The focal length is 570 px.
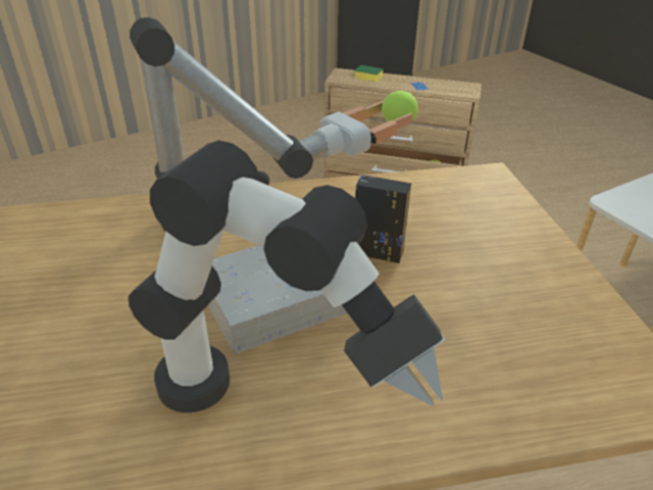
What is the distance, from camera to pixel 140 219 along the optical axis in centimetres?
117.1

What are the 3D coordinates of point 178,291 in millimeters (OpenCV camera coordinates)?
(-176, 55, 675)

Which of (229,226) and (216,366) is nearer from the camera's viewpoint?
(229,226)

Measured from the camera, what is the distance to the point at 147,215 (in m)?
1.183

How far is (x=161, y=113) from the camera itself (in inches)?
38.88

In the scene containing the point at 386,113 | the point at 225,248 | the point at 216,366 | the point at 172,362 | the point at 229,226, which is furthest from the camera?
the point at 386,113

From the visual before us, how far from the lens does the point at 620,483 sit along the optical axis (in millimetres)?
1705

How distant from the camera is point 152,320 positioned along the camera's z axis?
0.705m

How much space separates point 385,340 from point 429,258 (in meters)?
0.510

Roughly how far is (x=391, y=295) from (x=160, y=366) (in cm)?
40.3

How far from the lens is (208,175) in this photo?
0.560 meters

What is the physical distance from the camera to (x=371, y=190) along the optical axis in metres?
0.990

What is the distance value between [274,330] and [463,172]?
67.5 cm

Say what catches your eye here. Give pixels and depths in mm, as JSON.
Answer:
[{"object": "box", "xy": [384, 216], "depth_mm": 1015}]

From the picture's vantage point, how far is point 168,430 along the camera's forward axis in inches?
30.51

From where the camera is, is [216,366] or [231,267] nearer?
[216,366]

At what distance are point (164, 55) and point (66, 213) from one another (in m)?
0.451

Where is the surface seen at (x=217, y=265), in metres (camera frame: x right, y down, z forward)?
(-0.182, 0.035, 0.956)
